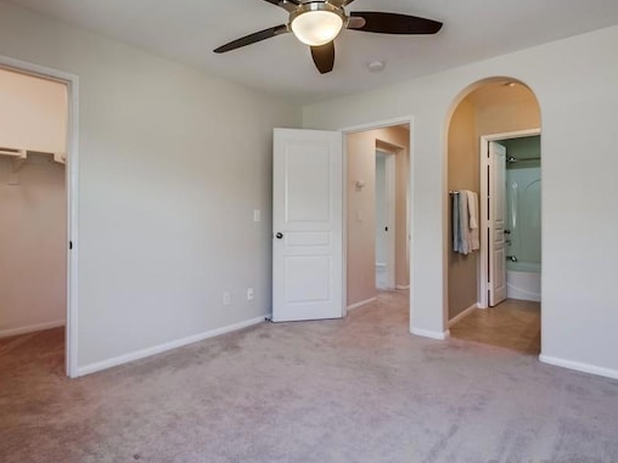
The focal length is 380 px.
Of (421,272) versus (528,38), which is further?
(421,272)

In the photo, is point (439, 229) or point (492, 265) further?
point (492, 265)

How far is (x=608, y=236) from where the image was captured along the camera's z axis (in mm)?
2794

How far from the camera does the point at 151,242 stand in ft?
9.82

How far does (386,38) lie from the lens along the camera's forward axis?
2735mm

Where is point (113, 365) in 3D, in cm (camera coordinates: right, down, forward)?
(-145, 99, 275)

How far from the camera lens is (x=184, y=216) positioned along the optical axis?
3.24 metres

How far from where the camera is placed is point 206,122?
11.1ft

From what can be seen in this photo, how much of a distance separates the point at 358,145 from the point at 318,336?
2.41 meters

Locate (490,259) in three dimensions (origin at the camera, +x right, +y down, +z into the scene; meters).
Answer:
(2.20, 0.34, 4.83)

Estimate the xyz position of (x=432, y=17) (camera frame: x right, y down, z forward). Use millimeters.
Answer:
(784, -1373, 2491)

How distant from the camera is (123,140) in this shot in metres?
2.79

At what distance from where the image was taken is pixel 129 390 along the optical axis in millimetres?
2368

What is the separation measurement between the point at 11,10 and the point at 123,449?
261 centimetres

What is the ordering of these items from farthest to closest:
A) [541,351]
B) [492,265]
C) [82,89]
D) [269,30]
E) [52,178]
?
[492,265] > [52,178] > [541,351] > [82,89] > [269,30]

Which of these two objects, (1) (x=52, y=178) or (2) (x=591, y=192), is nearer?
(2) (x=591, y=192)

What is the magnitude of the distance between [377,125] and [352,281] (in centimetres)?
186

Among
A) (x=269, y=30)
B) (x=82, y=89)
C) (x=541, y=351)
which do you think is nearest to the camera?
(x=269, y=30)

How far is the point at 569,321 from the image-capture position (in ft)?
9.70

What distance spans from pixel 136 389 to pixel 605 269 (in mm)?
3272

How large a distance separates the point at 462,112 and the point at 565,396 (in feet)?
9.85

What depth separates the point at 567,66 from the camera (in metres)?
2.91

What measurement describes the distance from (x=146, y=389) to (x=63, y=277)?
2068mm
